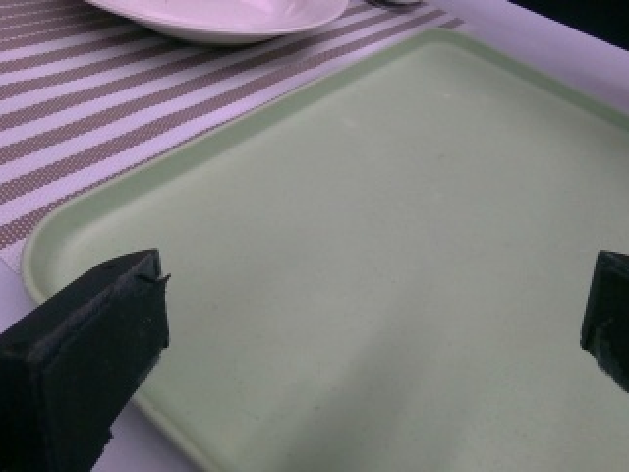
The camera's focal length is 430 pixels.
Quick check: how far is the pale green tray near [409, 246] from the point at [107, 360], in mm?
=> Around 162 mm
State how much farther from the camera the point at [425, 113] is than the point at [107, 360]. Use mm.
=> Around 224 mm
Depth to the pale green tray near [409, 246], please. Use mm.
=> Around 209 mm
